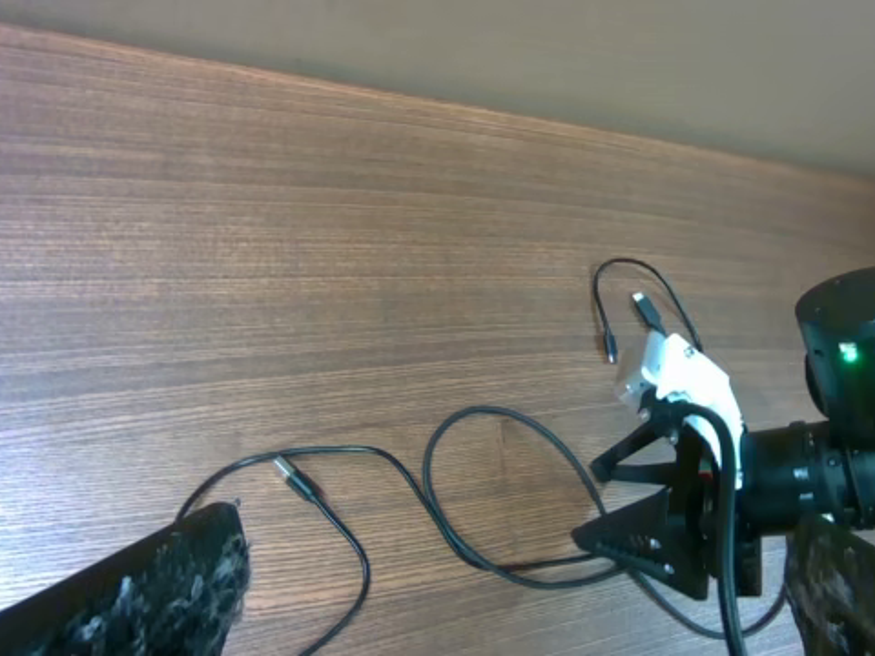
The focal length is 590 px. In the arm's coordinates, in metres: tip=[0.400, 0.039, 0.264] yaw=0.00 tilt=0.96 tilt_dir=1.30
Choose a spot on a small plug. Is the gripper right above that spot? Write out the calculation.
Small plug: at (298, 481)
Spot straight below the gripper: (342, 594)
Gap right in the image ~ -0.034 m
Gap up in the image ~ 0.059 m
Image right, in the arm's axes = (cos(yaw), sin(yaw)) = (cos(0.00), sin(0.00)) = (1.000, 0.000)
Image up, in the arm's axes = (-sin(yaw), cos(yaw)) = (0.000, 1.000)
Move = gap right * image right + gap up * image up = -0.034 * (1.000, 0.000) + 0.059 * (0.000, 1.000) = (-0.034, 0.059) m
Target = tip + move = (0.400, 0.039) + (-0.034, 0.059) = (0.366, 0.098) m
Distance to move = sqrt((-0.034)**2 + 0.059**2) = 0.068 m
Lined up (within 0.02 m)? 0.068 >= 0.02, so no
